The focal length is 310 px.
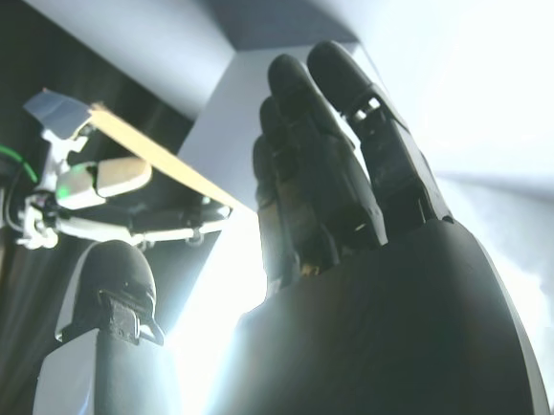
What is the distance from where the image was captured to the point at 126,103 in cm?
80.7

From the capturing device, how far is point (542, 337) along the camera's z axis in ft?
0.924

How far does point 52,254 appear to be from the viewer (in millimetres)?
775

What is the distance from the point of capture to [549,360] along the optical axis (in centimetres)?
27.0

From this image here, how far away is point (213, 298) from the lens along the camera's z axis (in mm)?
631

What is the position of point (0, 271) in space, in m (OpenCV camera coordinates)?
(-0.623, 0.144, 0.733)

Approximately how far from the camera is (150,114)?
83.9 centimetres

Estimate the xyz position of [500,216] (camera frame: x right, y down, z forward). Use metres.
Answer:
(0.266, 0.011, 0.357)

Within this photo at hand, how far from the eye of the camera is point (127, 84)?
798 mm

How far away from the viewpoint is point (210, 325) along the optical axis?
619 mm

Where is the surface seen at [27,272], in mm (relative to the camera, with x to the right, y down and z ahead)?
(-580, 151, 756)

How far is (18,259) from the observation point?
74.7 centimetres
